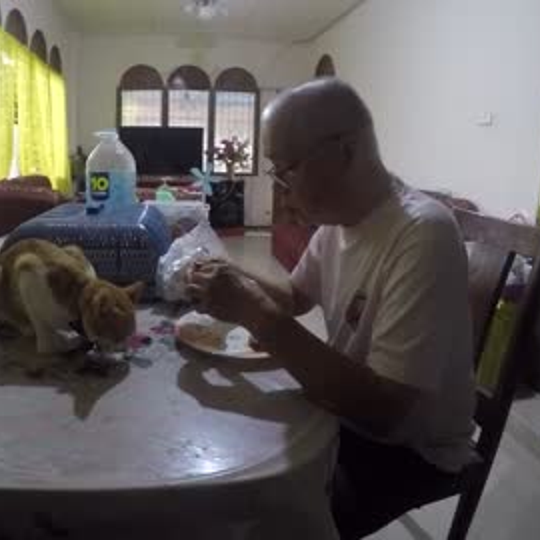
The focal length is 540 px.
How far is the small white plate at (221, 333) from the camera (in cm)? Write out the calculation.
Endpoints: (174, 323), (268, 356)
Real size ~ 16.6 cm
Size in the image = sqrt((268 - 174)**2 + (356 - 323)**2) = 100 px
Depth = focal length * real size / size in the image = 540 * 16.6 / 100 = 89.6 cm
